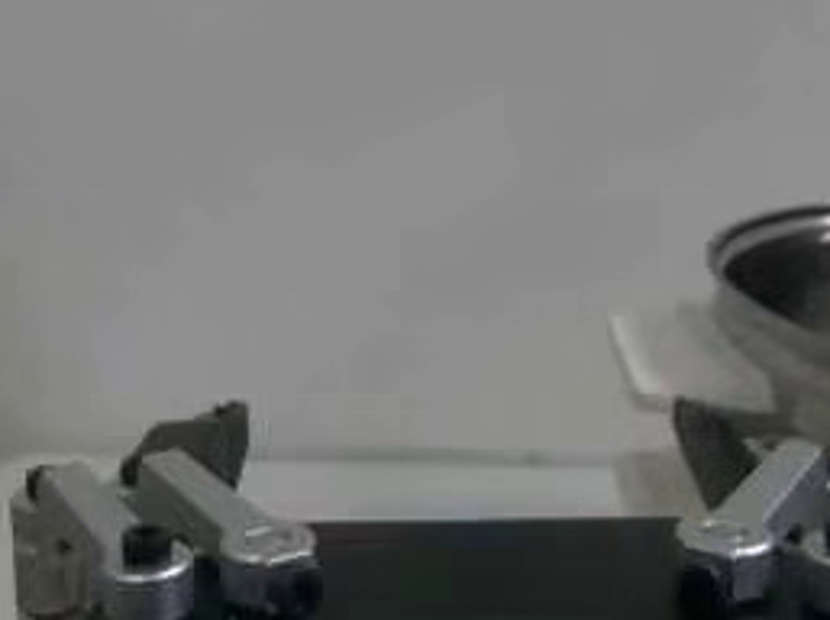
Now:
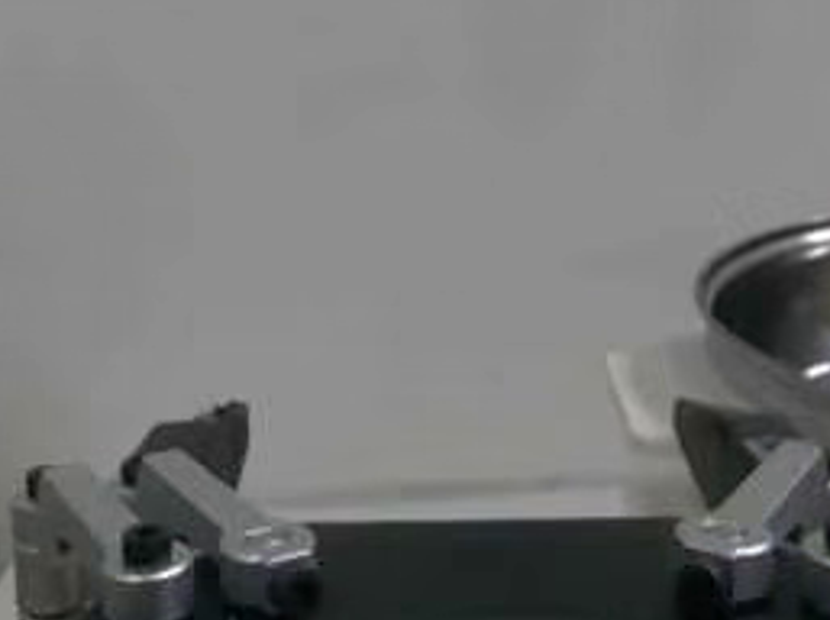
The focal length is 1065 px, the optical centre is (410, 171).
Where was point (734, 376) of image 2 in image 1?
[746, 344]
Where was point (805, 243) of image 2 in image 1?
[823, 226]
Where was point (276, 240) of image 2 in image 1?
[276, 186]
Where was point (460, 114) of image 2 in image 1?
[474, 75]
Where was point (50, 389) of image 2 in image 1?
[33, 317]
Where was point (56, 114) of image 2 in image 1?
[65, 38]
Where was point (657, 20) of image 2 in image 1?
out of view
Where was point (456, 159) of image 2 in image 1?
[467, 120]
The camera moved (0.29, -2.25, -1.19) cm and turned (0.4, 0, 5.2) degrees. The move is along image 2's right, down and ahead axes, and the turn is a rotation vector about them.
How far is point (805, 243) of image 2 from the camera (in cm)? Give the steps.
Match in image 1: (823, 226)
Lens distortion: small
Corrected for the turn = (823, 226) rotated by (-0.4, 0, -5.2) degrees = (827, 196)
Shift in y = 196 - 243 = -47 px
Pixels from centre = 196 - 171 = 25 px
Depth = (focal length · move down - pixels from centre · move ahead) / shift = (1065 · (-2.25) - 25 · (-1.19)) / (-47) = (-2396.25 - (-29.75)) / (-47) = -2366.5 / (-47) = 50.4 cm
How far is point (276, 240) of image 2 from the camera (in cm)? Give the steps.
Match in image 1: (276, 186)
Lens distortion: small
Corrected for the turn = (276, 186) rotated by (-0.4, 0, -5.2) degrees = (278, 206)
Shift in y = 206 - 240 = -34 px
Pixels from centre = 206 - 171 = 35 px
Depth = (focal length · move down - pixels from centre · move ahead) / shift = (1065 · (-2.25) - 35 · (-1.19)) / (-34) = (-2396.25 - (-41.65)) / (-34) = -2354.6 / (-34) = 69.3 cm
